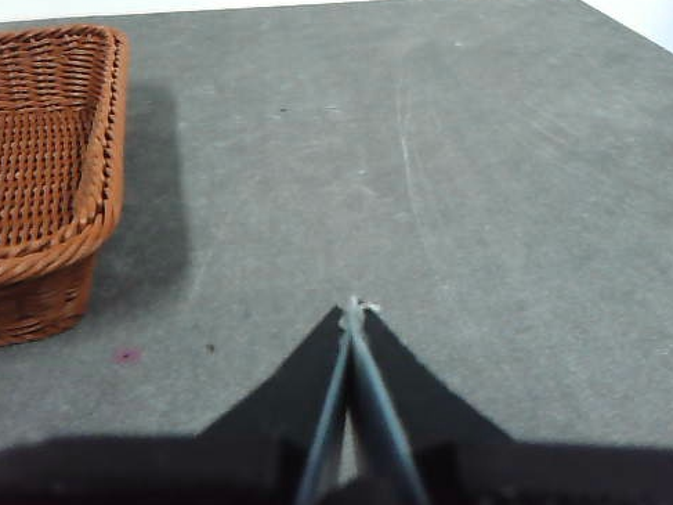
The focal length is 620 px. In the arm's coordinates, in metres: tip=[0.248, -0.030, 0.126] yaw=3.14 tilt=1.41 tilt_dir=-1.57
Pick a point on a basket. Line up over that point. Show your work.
Basket: at (17, 114)
Spot straight below the gripper: below the picture
Offset right in the picture ≈ -0.239 m
Offset up in the picture ≈ 0.310 m
Picture right, in the arm's axes = (cos(yaw), sin(yaw)) = (cos(3.14), sin(3.14)) = (-1.000, 0.002)
Picture up, in the arm's axes = (-sin(yaw), cos(yaw)) = (-0.002, -1.000)
Move = offset right × picture right + offset up × picture up = -0.239 × (-1.000, 0.002) + 0.310 × (-0.002, -1.000) = (0.238, -0.310) m
New position = tip + move = (0.248, -0.030) + (0.238, -0.310) = (0.486, -0.340) m
Length of the move = √(0.238² + (-0.310)²) = 0.391 m
Lined up to begin with (within 0.02 m)? 0.391 ≥ 0.02, so no
